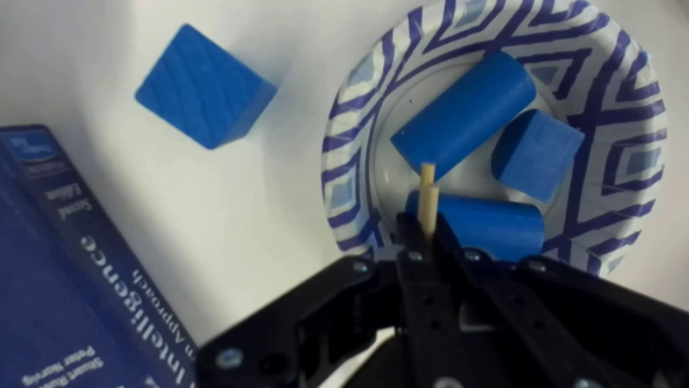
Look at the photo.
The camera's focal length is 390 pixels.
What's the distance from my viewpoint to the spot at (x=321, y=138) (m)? Roughly 0.192 m from the viewpoint.
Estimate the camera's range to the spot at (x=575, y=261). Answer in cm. It's roughly 19.2 cm from the lens.
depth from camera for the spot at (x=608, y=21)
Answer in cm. Roughly 15.2 cm from the viewpoint.
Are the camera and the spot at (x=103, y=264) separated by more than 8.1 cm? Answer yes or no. yes
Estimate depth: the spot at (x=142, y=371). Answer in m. 0.163 m, roughly.
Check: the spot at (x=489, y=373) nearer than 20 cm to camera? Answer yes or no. yes
